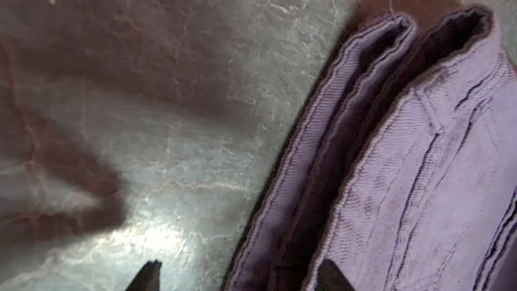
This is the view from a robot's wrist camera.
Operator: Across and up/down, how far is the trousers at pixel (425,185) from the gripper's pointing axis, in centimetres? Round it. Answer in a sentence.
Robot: The sideways and vertical offset from the gripper's axis to the trousers at pixel (425,185) is 10 cm right and 2 cm down.
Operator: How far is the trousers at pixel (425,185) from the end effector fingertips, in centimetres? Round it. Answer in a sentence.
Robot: The trousers at pixel (425,185) lies roughly 12 cm from the fingertips.
